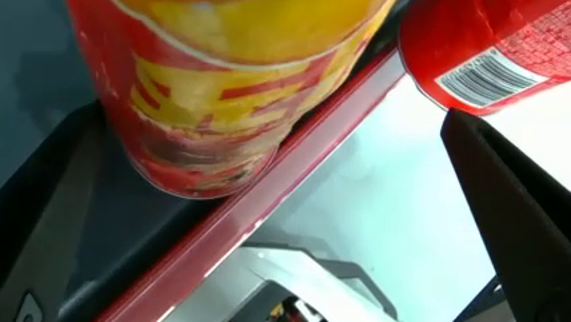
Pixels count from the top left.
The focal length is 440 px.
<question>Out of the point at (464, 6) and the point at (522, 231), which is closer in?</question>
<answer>the point at (522, 231)</answer>
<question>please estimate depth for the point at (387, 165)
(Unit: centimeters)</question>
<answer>125.3 cm</answer>
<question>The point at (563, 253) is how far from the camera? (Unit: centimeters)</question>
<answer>8.3 cm</answer>
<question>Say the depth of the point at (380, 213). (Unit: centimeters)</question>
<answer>123.0 cm</answer>
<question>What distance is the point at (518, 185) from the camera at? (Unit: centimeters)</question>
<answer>9.7 cm</answer>
